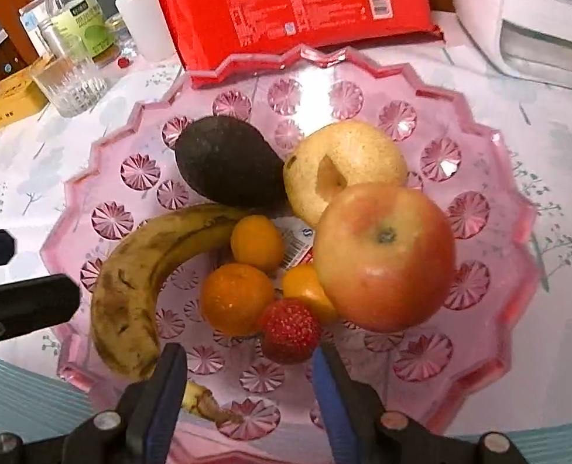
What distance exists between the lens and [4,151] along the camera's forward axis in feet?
1.30

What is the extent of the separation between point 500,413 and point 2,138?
0.68 m

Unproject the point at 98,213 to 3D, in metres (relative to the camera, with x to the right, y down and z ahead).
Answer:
(-0.124, -0.014, 0.214)

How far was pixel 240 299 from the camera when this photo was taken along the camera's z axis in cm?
18.0

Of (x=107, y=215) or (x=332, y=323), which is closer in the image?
(x=332, y=323)

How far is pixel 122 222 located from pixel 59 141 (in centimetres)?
24.6

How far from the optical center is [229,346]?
19.0cm

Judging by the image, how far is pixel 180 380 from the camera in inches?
4.01

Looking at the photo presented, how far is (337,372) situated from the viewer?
0.10 meters

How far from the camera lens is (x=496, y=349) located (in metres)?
0.12

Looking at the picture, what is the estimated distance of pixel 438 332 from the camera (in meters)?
0.15

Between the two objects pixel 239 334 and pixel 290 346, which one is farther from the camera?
pixel 239 334

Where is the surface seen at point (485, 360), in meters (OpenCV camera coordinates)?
(0.080, 0.048, 0.118)

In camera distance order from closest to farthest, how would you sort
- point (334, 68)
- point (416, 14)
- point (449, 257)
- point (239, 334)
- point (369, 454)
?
1. point (369, 454)
2. point (449, 257)
3. point (239, 334)
4. point (334, 68)
5. point (416, 14)

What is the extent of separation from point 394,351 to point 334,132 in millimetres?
121

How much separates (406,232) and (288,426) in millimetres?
94

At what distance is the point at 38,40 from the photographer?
45.5 centimetres
